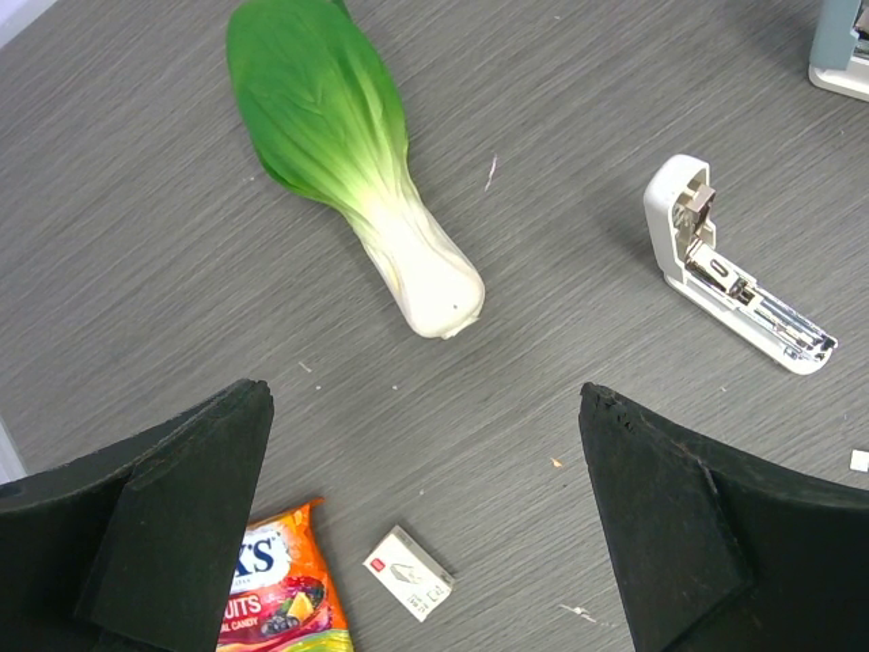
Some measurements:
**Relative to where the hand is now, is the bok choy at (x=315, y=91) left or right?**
left

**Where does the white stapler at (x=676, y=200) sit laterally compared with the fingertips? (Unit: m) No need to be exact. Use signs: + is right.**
+0.11

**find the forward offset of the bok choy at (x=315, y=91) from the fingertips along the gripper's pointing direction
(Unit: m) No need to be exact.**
0.23

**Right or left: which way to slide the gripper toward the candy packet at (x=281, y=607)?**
left

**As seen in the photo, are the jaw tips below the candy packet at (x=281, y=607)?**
no

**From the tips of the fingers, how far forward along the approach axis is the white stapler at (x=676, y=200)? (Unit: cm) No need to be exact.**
11

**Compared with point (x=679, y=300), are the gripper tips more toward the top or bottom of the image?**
bottom

